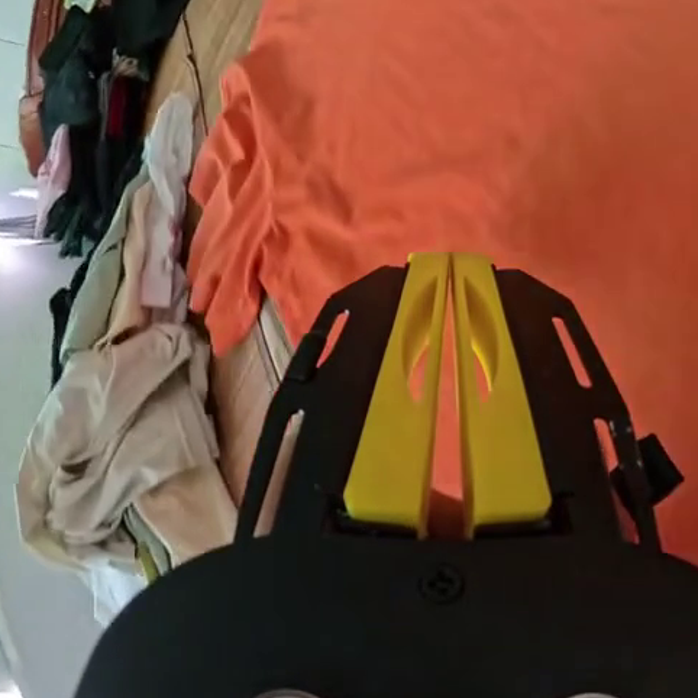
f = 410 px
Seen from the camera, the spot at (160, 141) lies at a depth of 73.0cm.
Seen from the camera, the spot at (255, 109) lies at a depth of 42.6cm.
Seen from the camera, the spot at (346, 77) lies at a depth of 34.7cm.
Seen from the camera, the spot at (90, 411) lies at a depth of 61.0cm.
